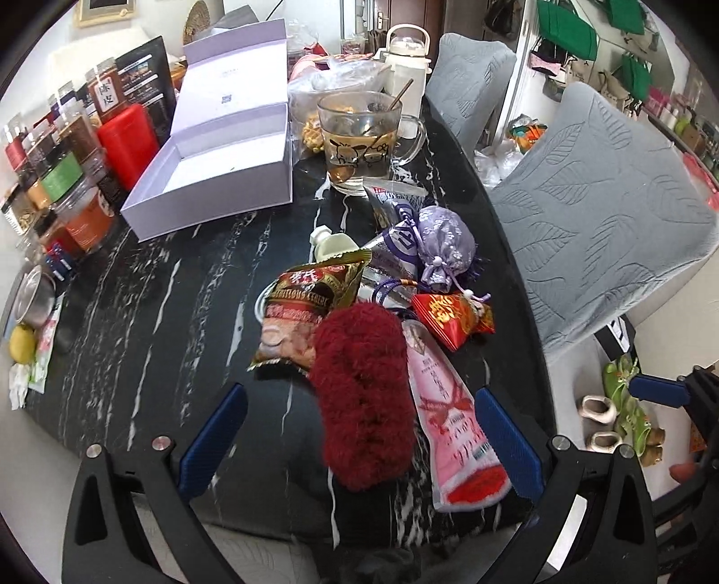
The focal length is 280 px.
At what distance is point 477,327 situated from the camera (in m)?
0.201

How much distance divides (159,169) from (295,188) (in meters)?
0.245

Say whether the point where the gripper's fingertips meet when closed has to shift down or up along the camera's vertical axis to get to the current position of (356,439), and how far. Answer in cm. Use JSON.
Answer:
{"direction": "down", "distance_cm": 3.0}

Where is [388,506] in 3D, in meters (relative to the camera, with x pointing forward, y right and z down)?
(0.150, 0.021, 0.137)

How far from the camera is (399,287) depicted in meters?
0.215

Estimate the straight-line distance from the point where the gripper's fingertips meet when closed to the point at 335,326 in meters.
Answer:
0.028

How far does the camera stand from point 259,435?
17.4cm

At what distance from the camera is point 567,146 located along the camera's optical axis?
0.354 metres

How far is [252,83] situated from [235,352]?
0.464 metres

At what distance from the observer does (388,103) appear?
236 millimetres

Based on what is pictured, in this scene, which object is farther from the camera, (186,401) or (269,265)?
(269,265)

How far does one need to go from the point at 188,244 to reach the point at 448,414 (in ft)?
1.026

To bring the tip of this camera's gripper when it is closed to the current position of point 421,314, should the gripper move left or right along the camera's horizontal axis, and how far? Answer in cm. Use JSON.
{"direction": "right", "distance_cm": 4.6}

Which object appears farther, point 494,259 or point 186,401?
point 494,259

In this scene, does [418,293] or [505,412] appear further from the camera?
[418,293]

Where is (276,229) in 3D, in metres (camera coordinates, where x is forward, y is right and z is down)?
(0.277, -0.087, -0.079)

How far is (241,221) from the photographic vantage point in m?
0.286

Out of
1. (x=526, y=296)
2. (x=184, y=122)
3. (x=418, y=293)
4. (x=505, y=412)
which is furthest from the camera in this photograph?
(x=184, y=122)

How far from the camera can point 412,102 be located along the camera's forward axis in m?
0.332

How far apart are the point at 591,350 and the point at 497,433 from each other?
1.393m

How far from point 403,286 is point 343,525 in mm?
185

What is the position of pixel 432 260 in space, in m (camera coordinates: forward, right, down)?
(0.218, 0.060, -0.036)

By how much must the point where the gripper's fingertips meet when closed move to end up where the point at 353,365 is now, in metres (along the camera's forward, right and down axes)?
(-0.001, -0.002, -0.005)

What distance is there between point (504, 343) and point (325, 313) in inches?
6.05

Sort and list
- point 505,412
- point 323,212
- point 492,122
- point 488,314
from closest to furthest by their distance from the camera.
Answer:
point 505,412, point 488,314, point 323,212, point 492,122

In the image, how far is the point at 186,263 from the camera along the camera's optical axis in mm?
256

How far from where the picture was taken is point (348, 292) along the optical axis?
0.189 metres
